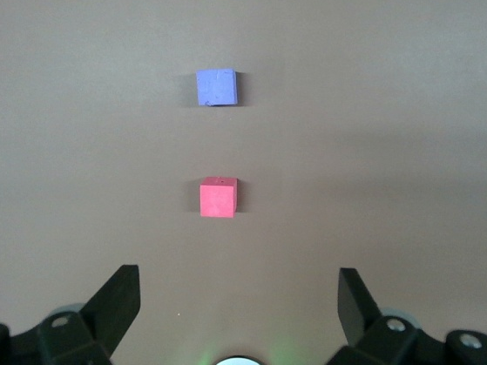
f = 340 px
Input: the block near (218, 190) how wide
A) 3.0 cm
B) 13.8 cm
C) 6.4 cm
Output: C
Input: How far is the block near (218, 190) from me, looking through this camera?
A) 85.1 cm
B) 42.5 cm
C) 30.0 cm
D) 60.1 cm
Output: D
